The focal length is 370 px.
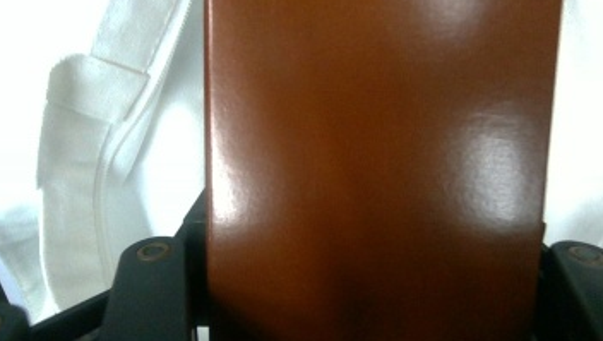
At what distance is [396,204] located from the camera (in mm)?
69

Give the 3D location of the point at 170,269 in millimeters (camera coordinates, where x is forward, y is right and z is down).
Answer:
(69, -24, 18)

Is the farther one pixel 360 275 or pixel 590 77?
pixel 590 77

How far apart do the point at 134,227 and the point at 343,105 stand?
154 millimetres

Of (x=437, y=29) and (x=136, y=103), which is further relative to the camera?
(x=136, y=103)

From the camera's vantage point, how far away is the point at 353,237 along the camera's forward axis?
2.74 inches

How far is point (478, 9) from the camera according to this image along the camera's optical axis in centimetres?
6.3

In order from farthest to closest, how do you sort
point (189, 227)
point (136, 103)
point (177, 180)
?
point (177, 180)
point (136, 103)
point (189, 227)

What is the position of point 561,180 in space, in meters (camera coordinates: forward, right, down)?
(0.189, 0.134, 0.005)

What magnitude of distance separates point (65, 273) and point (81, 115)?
61mm

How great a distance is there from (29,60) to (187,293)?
0.232m

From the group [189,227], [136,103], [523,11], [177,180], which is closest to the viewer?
[523,11]

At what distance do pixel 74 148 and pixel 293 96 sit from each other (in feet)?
0.395

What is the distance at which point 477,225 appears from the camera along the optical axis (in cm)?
6.8

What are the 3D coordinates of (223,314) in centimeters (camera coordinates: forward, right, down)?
(7.3, -1.5, 2.8)

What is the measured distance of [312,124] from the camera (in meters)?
0.068

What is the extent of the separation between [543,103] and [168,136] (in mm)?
165

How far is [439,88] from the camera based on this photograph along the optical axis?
0.066 metres

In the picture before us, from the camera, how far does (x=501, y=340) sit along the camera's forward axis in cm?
7.0

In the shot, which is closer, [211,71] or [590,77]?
[211,71]

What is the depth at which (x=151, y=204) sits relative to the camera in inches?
7.49

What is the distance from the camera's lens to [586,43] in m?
0.164

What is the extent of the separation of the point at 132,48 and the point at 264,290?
0.373ft
